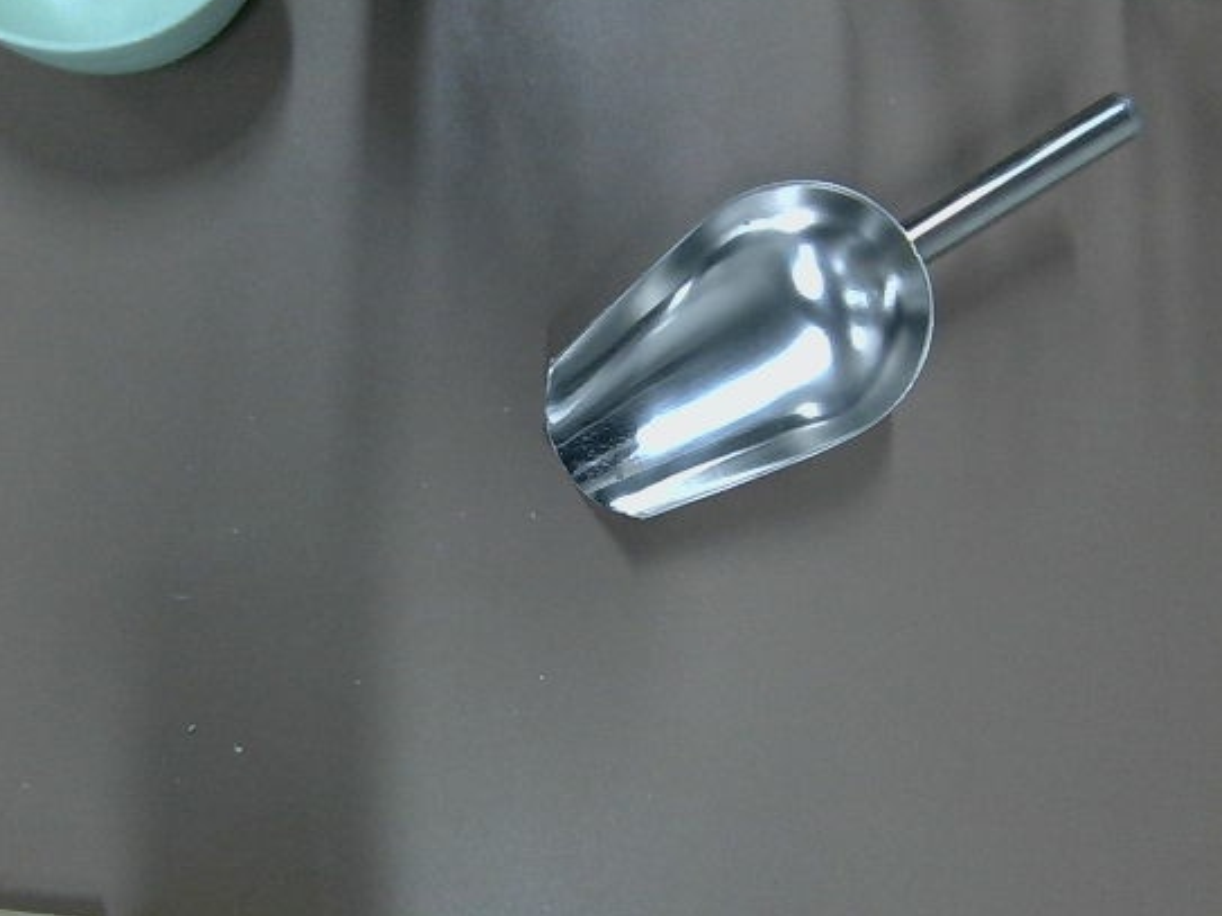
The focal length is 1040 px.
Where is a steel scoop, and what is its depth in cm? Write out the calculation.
Location: (741, 356)
Endpoints: (568, 469), (1126, 97)
Apparent span = √((1126 - 568)² + (469 - 97)²) = 671 px
True span ≈ 23.7 cm
Distance = focal length × true span / apparent span = 1040 × 23.7 / 671 = 36.7 cm
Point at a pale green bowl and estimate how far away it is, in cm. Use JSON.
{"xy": [88, 19], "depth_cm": 40.0}
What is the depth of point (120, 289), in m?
0.402
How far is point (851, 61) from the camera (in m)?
0.420
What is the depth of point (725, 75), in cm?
41.8
